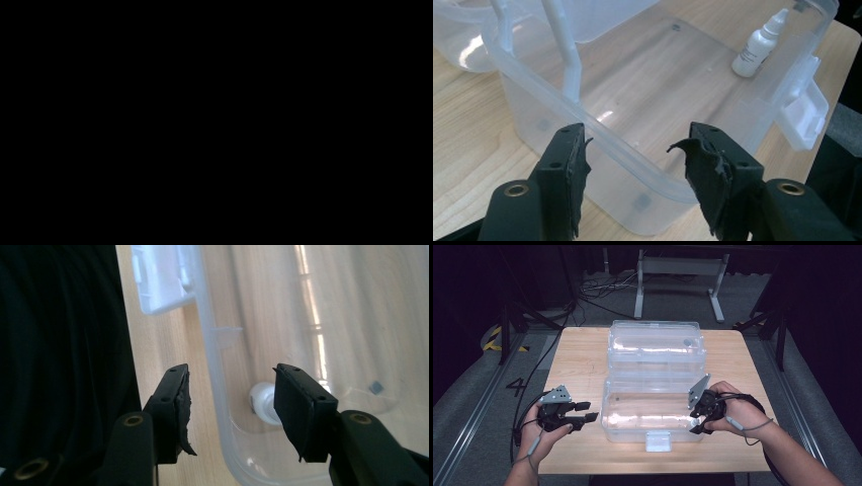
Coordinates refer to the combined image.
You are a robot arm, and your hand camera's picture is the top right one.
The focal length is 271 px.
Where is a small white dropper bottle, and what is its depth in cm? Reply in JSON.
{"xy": [758, 47], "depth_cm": 31.6}
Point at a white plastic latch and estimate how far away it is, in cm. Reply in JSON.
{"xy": [804, 114], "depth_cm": 23.2}
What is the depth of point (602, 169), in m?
0.19
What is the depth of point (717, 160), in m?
0.09
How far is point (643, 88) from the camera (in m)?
0.31
